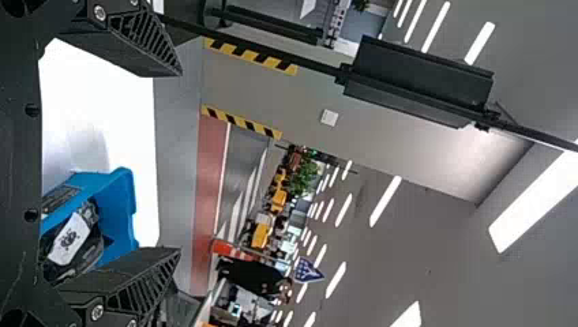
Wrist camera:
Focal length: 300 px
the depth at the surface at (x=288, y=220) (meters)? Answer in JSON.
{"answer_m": 7.632}
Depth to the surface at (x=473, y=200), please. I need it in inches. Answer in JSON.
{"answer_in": 102.1}
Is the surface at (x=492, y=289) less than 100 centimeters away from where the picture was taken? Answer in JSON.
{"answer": false}
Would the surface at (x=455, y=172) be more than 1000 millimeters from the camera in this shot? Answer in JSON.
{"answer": true}
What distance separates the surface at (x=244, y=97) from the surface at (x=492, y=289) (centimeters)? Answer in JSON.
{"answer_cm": 241.7}
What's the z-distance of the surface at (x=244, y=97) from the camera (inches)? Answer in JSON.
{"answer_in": 101.3}
